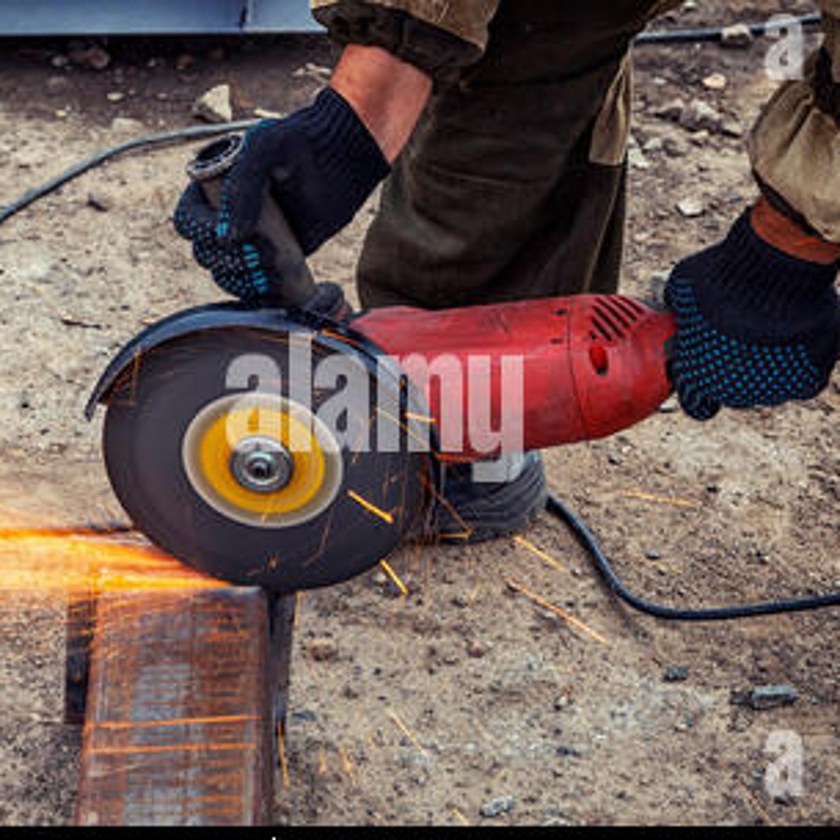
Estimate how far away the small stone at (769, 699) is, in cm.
218.6
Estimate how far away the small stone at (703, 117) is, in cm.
395.7
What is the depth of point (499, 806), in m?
1.978
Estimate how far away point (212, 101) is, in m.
3.807
